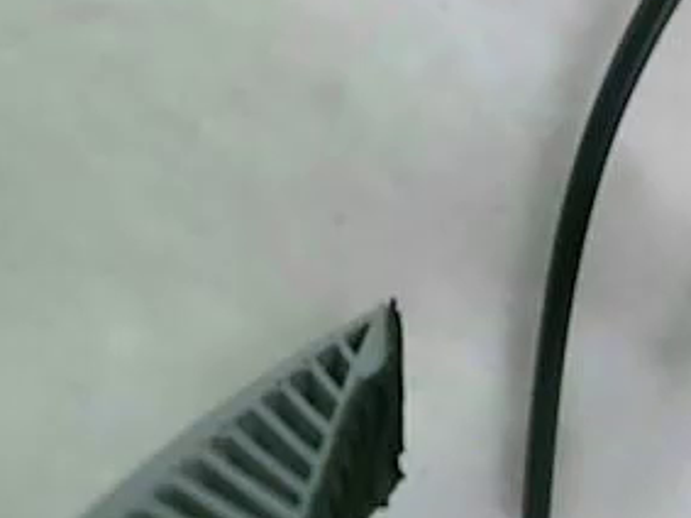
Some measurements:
Euclidean distance the surface at x=418, y=174 to the surface at x=225, y=201: 0.9in.
the surface at x=299, y=252 distance from the surface at x=631, y=355: 1.6in.
sensor-to-surface at x=96, y=208 distance: 5.3in.
the surface at x=682, y=265 observed depth: 4.9in.
depth of the surface at x=418, y=174: 5.0in.
